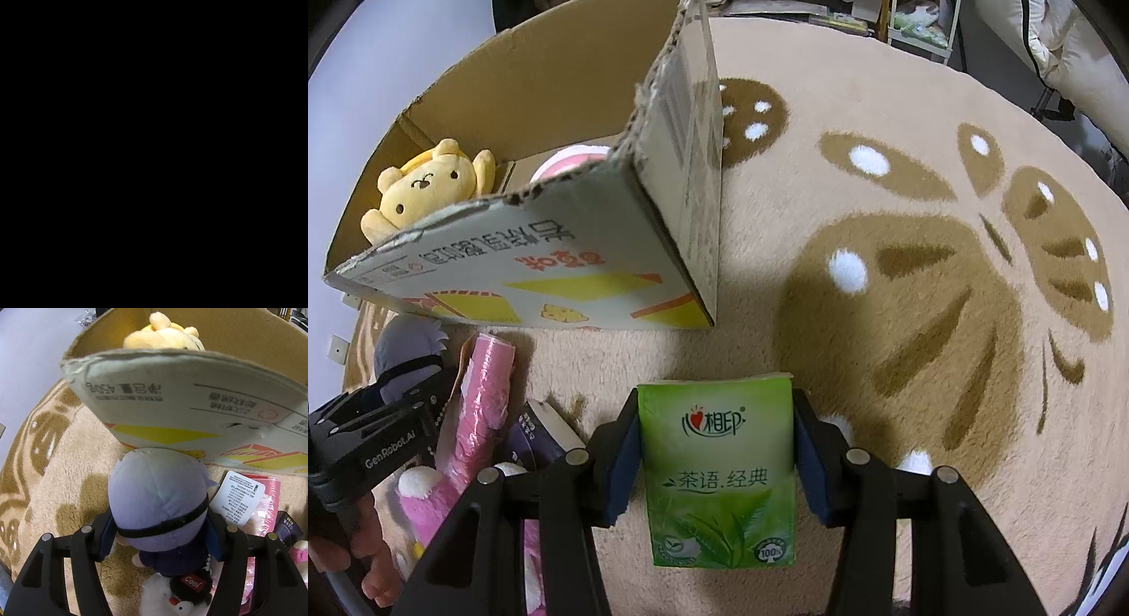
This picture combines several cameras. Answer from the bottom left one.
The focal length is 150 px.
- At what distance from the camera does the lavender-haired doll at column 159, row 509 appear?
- About 0.072 meters.
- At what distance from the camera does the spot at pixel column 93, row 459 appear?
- About 0.143 meters.
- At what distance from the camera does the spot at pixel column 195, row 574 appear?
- About 0.078 meters.
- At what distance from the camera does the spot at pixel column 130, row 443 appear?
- About 0.099 meters.
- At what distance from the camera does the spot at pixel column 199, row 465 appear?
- About 0.096 meters.
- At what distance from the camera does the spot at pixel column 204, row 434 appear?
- About 0.065 meters.
